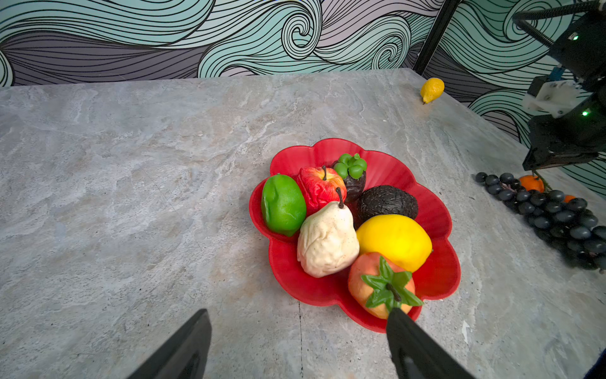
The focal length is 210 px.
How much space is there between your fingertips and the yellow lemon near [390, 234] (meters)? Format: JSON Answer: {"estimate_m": 0.173}
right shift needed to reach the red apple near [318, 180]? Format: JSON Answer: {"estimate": true}
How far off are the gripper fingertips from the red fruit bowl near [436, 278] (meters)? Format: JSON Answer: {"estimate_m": 0.208}
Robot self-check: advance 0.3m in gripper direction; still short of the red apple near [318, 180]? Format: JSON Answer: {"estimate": false}
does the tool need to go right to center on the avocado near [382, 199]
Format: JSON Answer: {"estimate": true}
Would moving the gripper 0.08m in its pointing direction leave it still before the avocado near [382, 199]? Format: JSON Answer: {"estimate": true}
